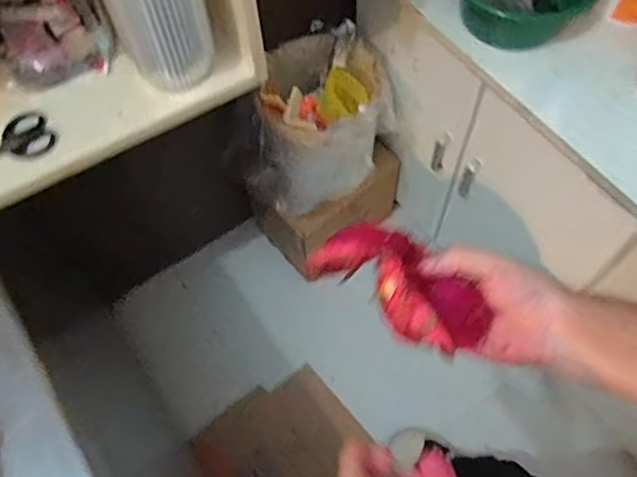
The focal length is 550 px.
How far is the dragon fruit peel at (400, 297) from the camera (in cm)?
40.6
